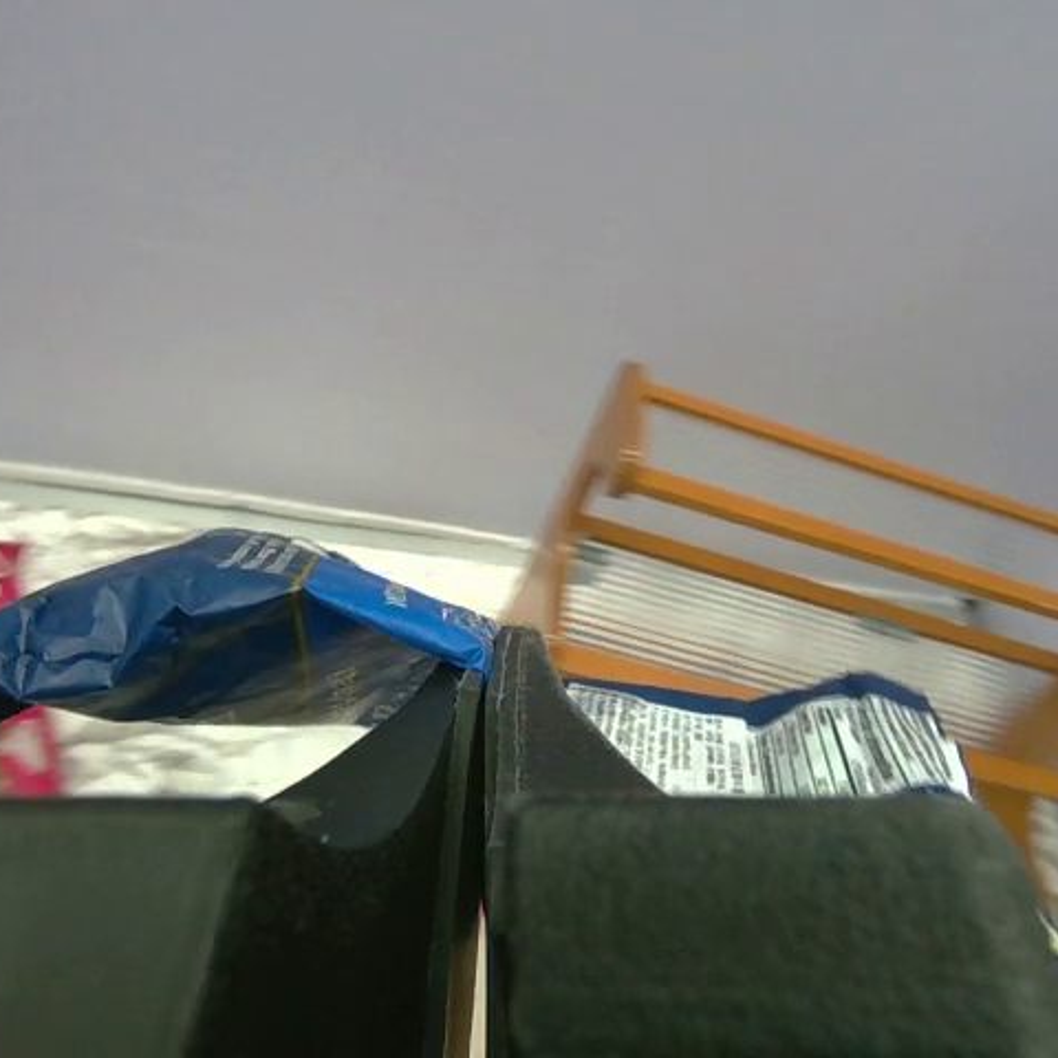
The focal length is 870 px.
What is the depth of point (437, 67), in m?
0.513
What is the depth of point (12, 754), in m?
0.536
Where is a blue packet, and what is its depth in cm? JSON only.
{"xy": [234, 627], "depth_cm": 12.6}
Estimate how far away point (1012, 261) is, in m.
0.648
